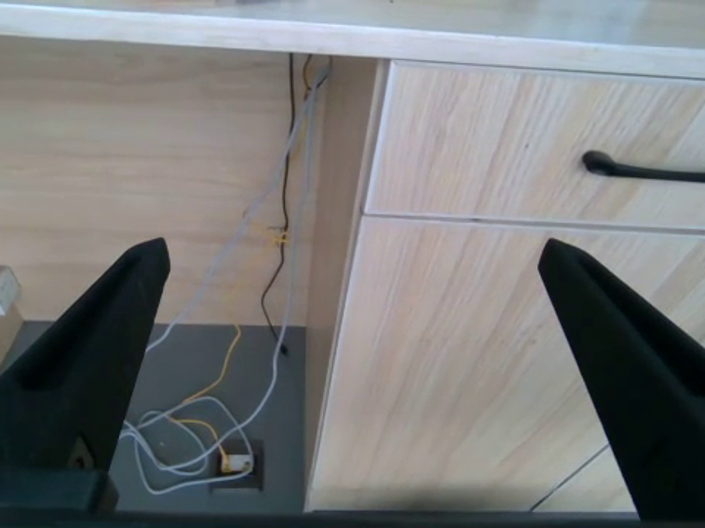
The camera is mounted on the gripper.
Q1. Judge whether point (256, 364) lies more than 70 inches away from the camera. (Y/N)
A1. N

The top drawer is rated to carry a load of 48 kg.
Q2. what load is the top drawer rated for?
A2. The top drawer is rated for 48 kg.

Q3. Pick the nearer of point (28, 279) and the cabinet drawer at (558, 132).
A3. the cabinet drawer at (558, 132)

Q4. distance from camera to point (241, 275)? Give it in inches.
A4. approx. 45.9 inches

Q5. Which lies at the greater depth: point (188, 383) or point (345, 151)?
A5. point (188, 383)

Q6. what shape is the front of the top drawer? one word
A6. Rectangular

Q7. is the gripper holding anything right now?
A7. No, the jaws are open and nothing is between them in its grip.

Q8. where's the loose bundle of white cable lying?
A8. It's lying on the grey floor to the left of the wooden cabinet.

